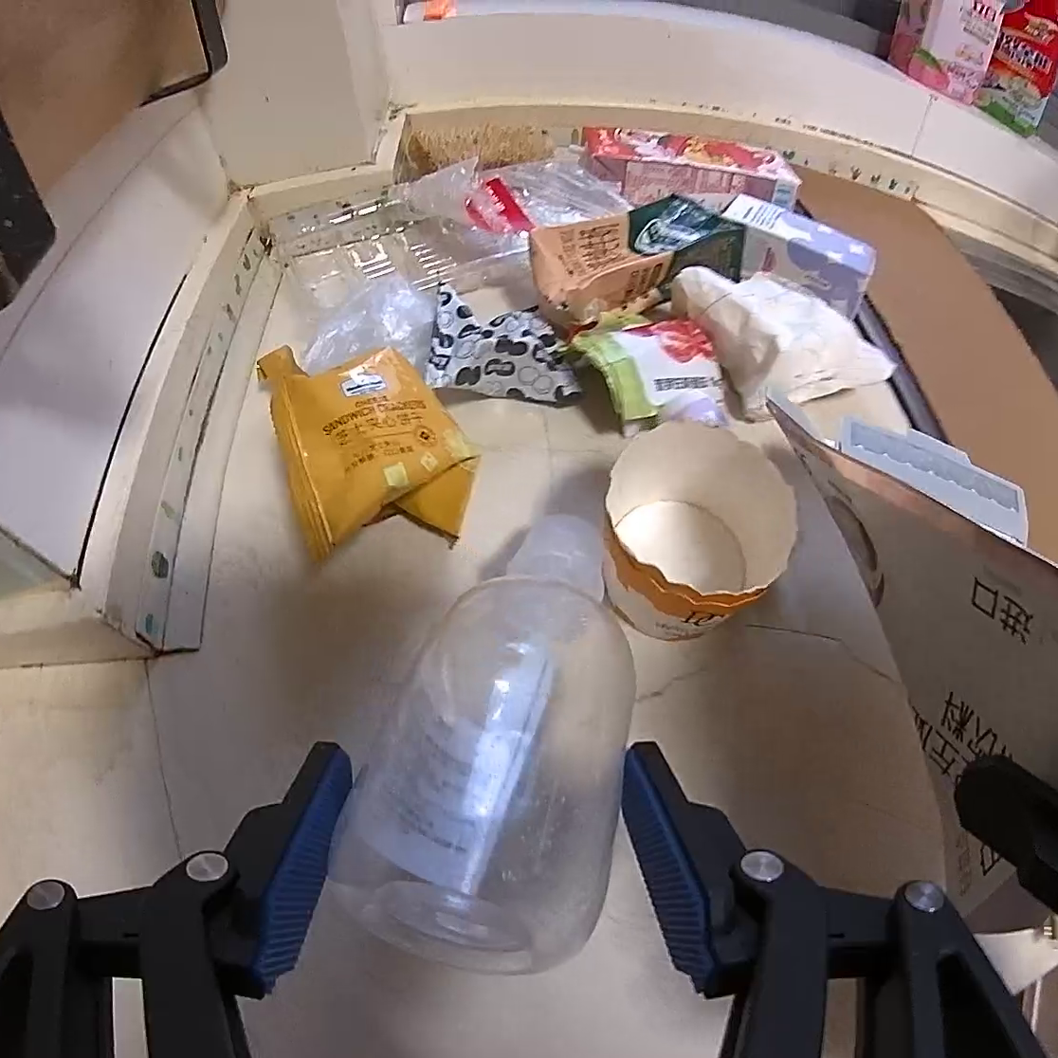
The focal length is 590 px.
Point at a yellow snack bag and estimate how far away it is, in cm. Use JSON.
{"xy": [362, 434], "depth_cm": 16.9}
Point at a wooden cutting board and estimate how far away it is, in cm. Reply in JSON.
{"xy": [921, 271], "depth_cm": 26.9}
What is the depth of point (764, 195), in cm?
26.9
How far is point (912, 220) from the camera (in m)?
0.301
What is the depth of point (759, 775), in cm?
17.3
